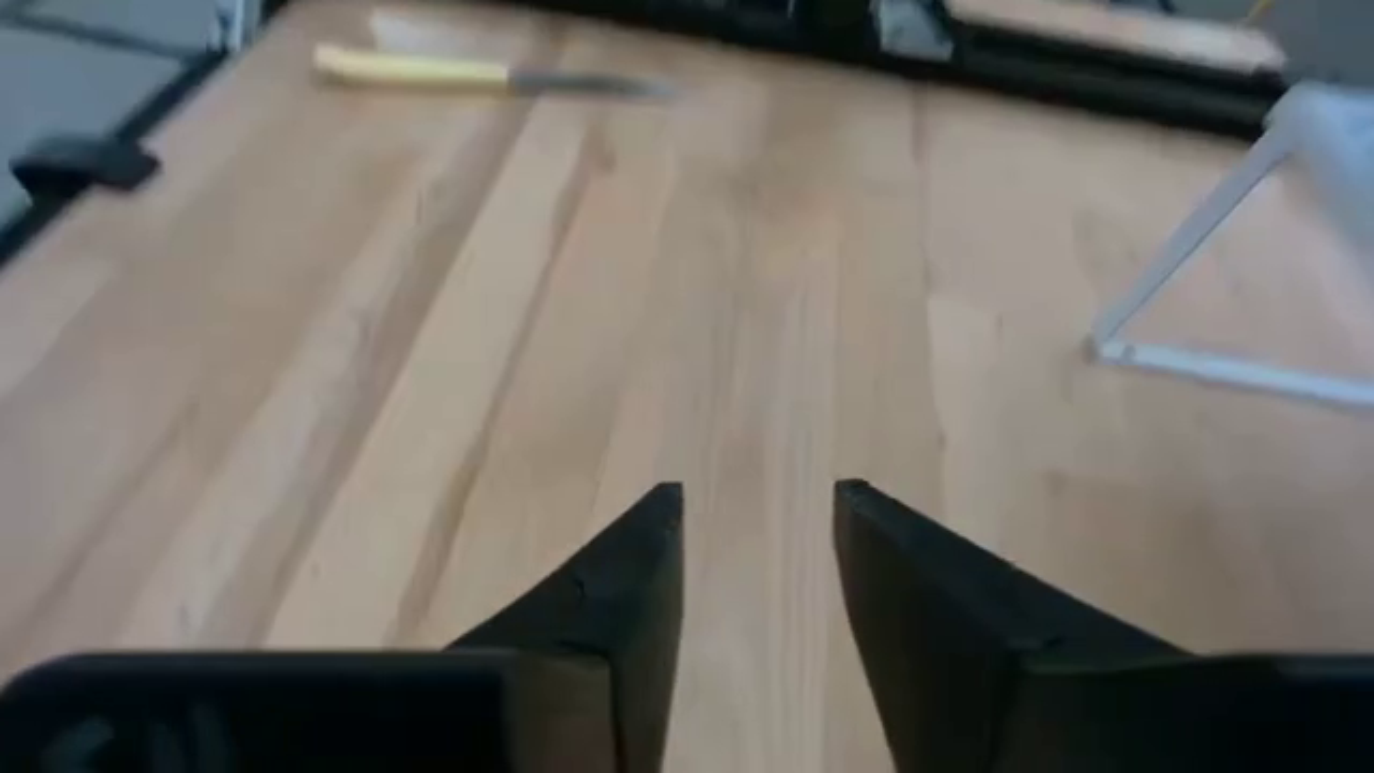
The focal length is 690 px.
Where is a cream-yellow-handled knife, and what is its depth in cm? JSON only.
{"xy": [355, 65], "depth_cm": 40.0}
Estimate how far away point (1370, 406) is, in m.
0.342
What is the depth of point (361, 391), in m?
0.284
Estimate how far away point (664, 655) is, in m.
0.082
